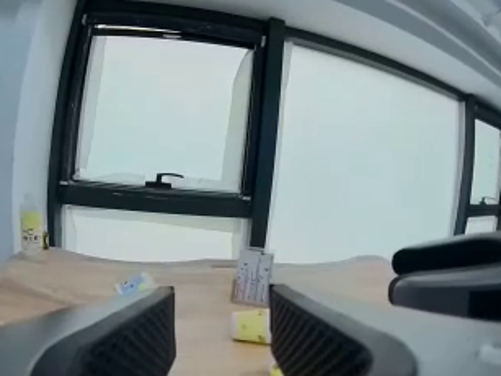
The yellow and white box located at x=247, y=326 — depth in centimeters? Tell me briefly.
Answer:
42 cm or so.
